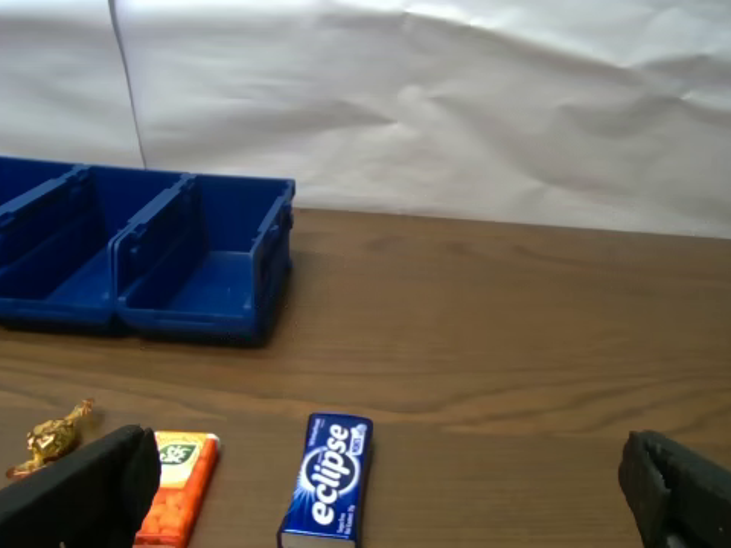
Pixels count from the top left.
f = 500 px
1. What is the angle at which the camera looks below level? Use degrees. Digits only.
30
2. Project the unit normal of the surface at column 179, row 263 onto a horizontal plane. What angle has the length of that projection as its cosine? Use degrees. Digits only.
4
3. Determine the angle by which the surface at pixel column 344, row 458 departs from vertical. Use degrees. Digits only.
86
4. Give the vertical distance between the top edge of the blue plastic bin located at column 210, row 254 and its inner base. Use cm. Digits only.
7.9
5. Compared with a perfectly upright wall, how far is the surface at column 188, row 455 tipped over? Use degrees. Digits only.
89
